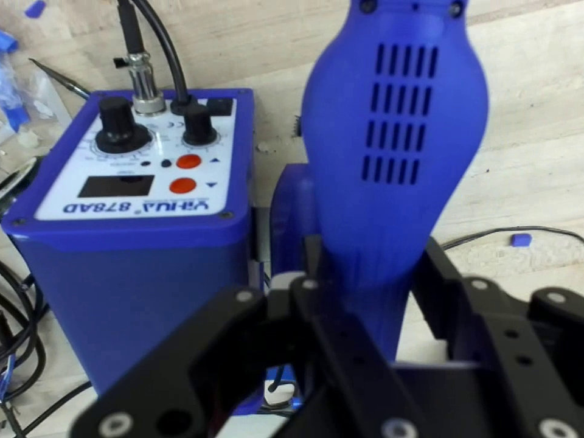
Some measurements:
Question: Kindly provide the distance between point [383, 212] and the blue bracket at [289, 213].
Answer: 0.086 m.

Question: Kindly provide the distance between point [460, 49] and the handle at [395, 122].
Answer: 0.024 m.

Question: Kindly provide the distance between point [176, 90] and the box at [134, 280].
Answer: 0.119 m.

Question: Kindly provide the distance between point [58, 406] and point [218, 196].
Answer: 0.428 m.

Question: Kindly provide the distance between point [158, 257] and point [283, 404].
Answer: 0.392 m.

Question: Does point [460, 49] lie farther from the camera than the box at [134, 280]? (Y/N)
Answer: N.

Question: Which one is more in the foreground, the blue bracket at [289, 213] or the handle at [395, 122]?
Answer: The handle.

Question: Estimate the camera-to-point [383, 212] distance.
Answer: 0.135 m.

